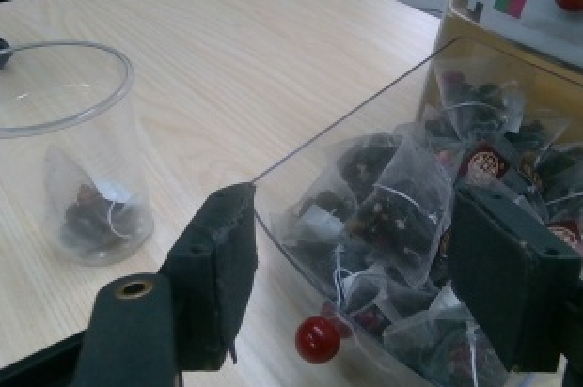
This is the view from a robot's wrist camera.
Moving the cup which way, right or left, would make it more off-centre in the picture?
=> left
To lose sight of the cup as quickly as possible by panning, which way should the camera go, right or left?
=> right
